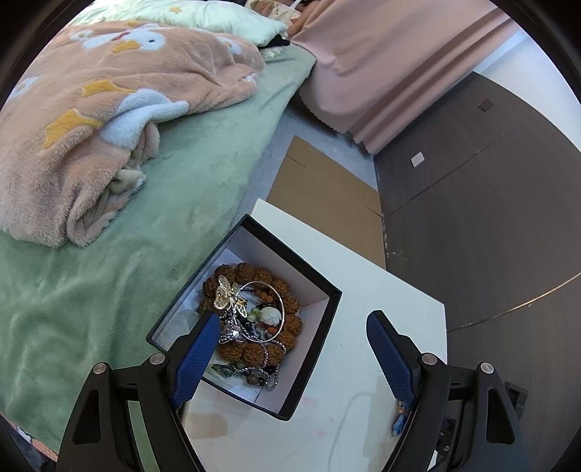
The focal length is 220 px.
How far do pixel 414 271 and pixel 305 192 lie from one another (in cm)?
62.2

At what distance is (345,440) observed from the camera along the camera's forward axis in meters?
0.183

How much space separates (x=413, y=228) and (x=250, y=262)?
41.07 inches

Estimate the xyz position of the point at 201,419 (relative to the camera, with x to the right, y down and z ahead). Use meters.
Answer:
(-0.074, 0.135, 0.133)

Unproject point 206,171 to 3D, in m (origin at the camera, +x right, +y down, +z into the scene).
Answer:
(-0.102, -0.096, 0.238)

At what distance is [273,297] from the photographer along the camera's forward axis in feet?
0.652

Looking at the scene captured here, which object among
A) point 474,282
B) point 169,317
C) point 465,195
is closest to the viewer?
point 169,317

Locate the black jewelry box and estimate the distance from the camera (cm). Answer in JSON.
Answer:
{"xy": [319, 338], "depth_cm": 16.3}

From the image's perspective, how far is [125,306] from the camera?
13.9 centimetres

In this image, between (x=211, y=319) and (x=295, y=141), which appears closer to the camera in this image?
(x=211, y=319)

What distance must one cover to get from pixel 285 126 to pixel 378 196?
0.745 metres

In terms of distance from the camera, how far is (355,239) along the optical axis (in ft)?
3.452

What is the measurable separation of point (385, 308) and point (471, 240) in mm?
708

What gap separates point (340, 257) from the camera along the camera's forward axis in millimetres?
292

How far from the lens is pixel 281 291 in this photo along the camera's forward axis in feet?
0.646

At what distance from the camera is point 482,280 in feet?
1.922

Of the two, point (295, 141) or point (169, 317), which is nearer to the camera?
point (169, 317)

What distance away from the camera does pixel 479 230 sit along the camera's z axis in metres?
0.660
